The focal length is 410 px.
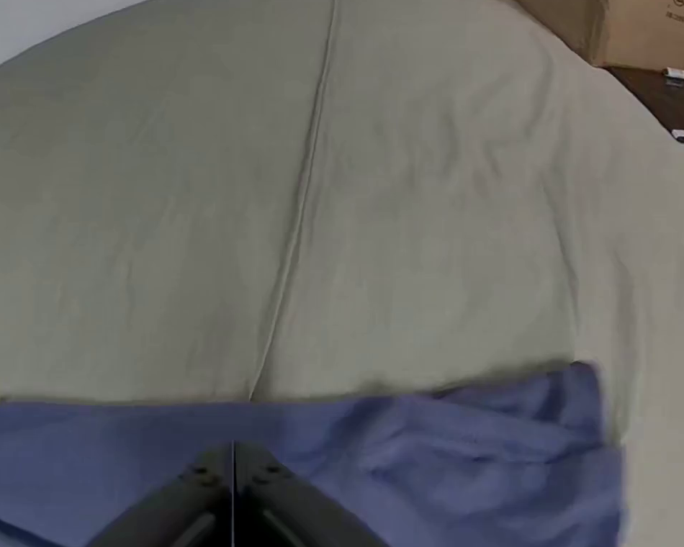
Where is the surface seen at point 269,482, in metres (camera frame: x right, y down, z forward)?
(-0.014, 0.047, 0.083)

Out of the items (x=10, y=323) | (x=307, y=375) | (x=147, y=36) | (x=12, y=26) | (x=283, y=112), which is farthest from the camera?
(x=12, y=26)

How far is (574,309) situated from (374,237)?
0.164 meters

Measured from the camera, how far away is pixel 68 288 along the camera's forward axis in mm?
306

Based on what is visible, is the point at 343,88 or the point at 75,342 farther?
the point at 343,88

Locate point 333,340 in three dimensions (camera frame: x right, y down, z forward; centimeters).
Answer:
(-0.5, 4.4, 27.3)

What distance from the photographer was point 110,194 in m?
0.369

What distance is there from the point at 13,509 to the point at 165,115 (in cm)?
44.7

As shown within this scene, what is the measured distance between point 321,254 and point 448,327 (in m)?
0.108

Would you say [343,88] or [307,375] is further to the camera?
[343,88]

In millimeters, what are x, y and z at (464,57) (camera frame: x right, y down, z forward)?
(171, -268, 473)

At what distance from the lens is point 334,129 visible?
39.6 cm

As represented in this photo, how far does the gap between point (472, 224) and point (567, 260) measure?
0.271ft

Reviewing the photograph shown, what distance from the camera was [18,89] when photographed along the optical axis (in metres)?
0.592

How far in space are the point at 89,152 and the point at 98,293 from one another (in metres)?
0.228

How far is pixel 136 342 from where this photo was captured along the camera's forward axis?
0.904 feet

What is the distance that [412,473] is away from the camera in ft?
0.726

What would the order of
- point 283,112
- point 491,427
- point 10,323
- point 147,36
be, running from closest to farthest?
point 491,427 → point 10,323 → point 283,112 → point 147,36

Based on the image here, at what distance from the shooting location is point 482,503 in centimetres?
21.0

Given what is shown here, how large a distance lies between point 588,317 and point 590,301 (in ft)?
0.045

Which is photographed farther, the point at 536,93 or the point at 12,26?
the point at 12,26

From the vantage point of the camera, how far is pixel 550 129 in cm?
39.0

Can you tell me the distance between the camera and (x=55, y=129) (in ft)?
1.513
